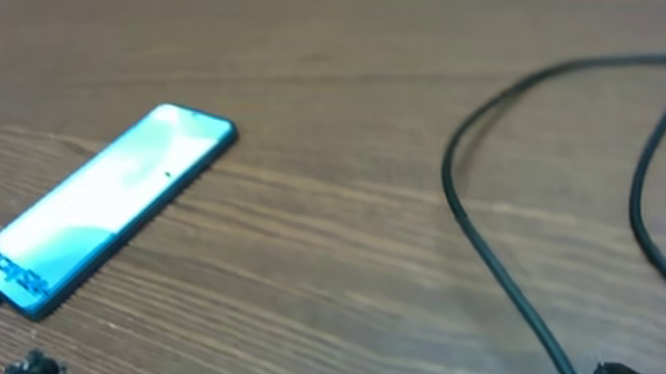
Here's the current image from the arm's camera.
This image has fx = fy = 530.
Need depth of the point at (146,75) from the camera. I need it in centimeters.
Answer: 42.5 cm
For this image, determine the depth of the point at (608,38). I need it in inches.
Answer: 13.3 in
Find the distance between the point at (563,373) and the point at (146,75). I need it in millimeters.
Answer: 367 mm
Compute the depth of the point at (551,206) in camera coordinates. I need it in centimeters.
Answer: 24.8 cm
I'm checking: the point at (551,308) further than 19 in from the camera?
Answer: no
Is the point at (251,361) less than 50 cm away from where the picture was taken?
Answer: yes
